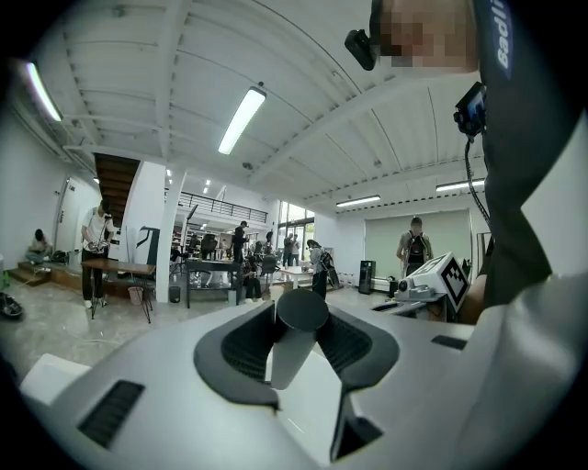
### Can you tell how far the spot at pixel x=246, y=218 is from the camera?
571cm

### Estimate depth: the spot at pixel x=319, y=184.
340cm

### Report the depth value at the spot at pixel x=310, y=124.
165cm

